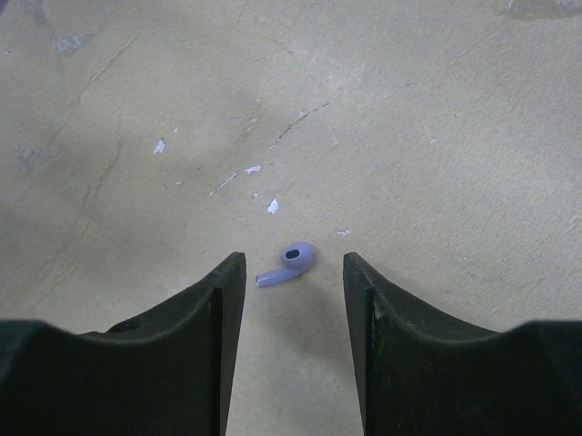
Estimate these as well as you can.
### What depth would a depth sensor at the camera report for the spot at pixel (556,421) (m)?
~0.033 meters.

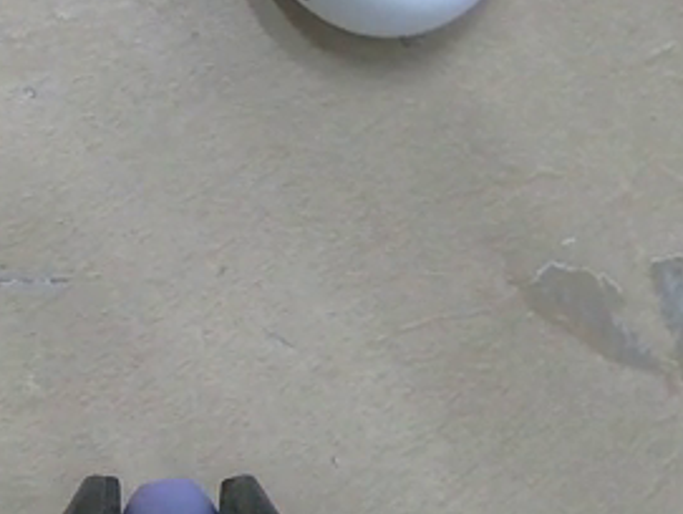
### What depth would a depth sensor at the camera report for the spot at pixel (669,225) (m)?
~0.217 meters.

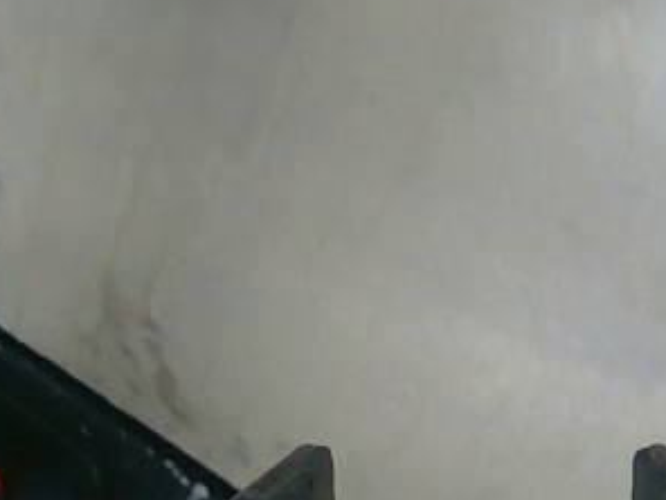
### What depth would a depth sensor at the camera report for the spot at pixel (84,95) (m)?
~0.333 meters.

